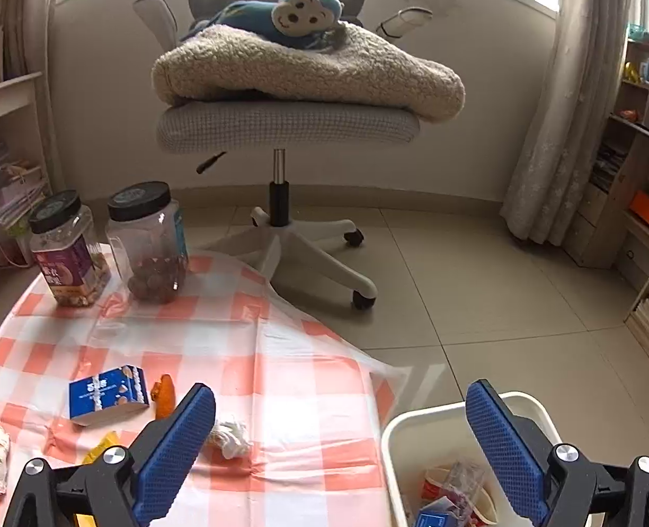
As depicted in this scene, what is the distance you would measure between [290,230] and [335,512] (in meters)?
0.689

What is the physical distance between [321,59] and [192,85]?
205mm

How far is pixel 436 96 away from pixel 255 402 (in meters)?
0.561

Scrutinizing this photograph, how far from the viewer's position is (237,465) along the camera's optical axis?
0.854 ft

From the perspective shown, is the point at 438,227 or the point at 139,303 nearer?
the point at 139,303

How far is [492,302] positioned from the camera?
2.972 feet

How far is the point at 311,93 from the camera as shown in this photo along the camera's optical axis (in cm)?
46.9

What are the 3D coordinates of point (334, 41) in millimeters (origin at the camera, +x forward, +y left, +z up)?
(514, -13, 424)

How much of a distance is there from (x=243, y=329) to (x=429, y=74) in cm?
51.6

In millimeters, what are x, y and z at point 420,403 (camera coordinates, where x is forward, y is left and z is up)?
(616, -201, -291)

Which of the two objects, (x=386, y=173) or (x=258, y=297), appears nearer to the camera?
(x=258, y=297)

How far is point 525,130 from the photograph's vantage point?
1.177m

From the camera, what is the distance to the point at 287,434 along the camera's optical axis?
295mm

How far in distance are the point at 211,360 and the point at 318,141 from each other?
0.356 meters

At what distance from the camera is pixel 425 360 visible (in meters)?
0.714

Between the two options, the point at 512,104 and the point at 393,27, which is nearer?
the point at 393,27

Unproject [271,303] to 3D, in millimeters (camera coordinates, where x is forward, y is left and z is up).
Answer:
(469, 77, -57)

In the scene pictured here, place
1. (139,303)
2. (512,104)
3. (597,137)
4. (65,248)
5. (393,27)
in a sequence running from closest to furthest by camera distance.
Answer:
(65,248) → (139,303) → (393,27) → (597,137) → (512,104)

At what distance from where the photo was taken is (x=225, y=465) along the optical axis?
0.849 ft

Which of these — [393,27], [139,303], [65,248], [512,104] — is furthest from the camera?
[512,104]

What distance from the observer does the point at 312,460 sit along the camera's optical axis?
273 millimetres

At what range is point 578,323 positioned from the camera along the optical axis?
0.842 m

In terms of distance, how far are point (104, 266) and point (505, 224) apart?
154.9 centimetres
